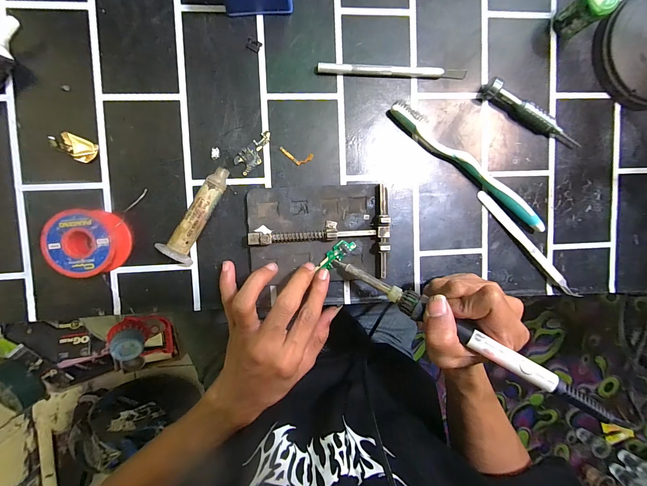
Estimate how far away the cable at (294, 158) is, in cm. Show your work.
Edge pixels: (278, 148), (313, 156)
Actual size parallel to the image plane ≈ 3.3 cm
Size in pixels = √((313 − 278)² + (156 − 148)²) = 36 px
Focal length ≈ 290 px
Distance from the camera = focal length × actual size / size in pixels = 290 × 3.3 / 36 = 26.6 cm
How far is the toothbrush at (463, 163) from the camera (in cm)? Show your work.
Edge pixels: (391, 106), (545, 228)
Actual size parallel to the image plane ≈ 18.7 cm
Size in pixels = √((545 − 391)² + (228 − 106)²) = 196 px
Distance from the camera = focal length × actual size / size in pixels = 290 × 18.7 / 196 = 27.7 cm
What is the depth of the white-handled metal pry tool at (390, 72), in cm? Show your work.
Edge pixels: (315, 68), (466, 74)
Actual size parallel to the image plane ≈ 13.9 cm
Size in pixels = √((466 − 315)² + (74 − 68)²) = 151 px
Distance from the camera = focal length × actual size / size in pixels = 290 × 13.9 / 151 = 26.7 cm
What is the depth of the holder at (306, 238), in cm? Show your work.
Edge pixels: (246, 234), (390, 234)
Actual size parallel to the image plane ≈ 13.1 cm
Size in pixels = 390 − 246 = 144 px
Distance from the camera = focal length × actual size / size in pixels = 290 × 13.1 / 144 = 26.4 cm
